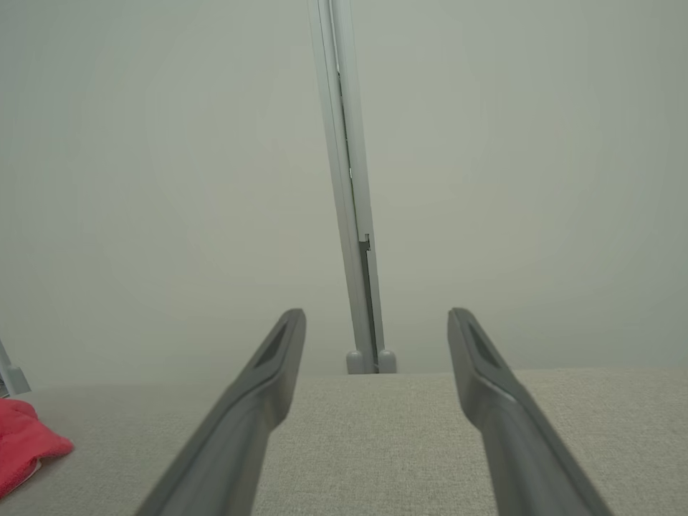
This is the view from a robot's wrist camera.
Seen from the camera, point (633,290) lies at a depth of 24 inches.
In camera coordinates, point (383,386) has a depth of 17 inches.
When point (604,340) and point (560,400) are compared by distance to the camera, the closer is point (560,400).
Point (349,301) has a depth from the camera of 30 inches.
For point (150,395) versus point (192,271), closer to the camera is point (150,395).
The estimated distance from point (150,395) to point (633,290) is 33 inches.
